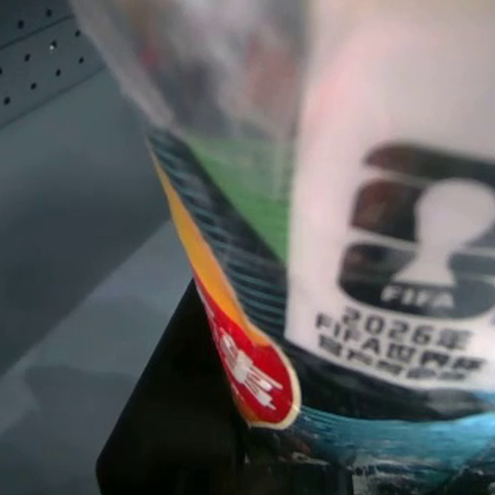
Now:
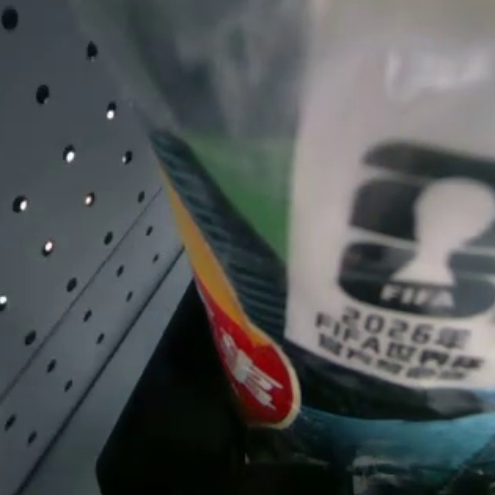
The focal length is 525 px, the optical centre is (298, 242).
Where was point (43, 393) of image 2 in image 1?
out of view
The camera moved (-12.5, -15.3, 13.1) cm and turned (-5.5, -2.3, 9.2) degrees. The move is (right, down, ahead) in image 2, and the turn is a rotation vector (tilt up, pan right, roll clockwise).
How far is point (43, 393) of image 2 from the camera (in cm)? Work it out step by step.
Match in image 1: out of view, so can't triangulate
Depth ≈ 19.6 cm
